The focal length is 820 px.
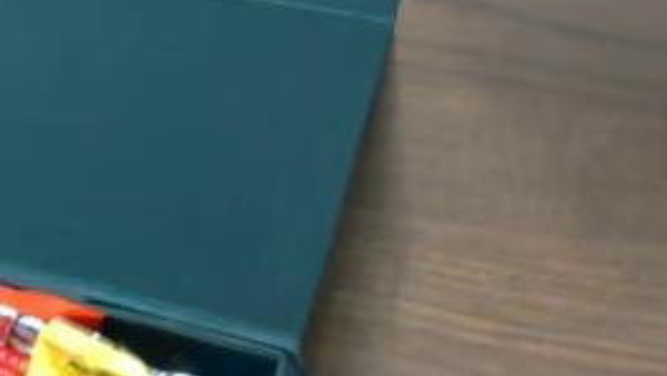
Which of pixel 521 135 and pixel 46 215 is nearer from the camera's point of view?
pixel 46 215

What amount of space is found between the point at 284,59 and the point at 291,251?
109 mm

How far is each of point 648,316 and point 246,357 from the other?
171 mm

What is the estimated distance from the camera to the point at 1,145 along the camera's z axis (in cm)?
31.9

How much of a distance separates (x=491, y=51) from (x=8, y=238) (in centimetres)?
23.1

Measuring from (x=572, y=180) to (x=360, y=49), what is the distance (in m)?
0.110

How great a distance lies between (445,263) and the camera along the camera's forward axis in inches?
14.33

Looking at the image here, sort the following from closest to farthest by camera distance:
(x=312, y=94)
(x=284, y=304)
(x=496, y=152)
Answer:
(x=284, y=304)
(x=312, y=94)
(x=496, y=152)

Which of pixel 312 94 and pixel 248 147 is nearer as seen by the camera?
pixel 248 147

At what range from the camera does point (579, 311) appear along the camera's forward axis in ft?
1.171

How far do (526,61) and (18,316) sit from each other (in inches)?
9.90

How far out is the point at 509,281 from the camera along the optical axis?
36.1 cm

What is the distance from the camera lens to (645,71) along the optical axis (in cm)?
38.8

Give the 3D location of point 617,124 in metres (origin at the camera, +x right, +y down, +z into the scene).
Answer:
(0.124, -0.027, 0.381)

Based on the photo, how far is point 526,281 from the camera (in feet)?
1.184

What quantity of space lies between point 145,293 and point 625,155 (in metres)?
0.222

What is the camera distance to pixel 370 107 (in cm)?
35.3

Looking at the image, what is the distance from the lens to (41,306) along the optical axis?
321mm

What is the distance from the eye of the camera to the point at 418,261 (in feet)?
1.195

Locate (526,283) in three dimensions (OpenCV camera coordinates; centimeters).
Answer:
(8.1, 4.2, 36.1)

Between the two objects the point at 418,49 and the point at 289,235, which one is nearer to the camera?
the point at 289,235

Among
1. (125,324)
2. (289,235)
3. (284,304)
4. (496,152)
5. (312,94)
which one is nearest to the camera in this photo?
(284,304)

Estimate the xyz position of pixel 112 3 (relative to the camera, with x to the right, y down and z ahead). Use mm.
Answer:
(-106, -88, 389)
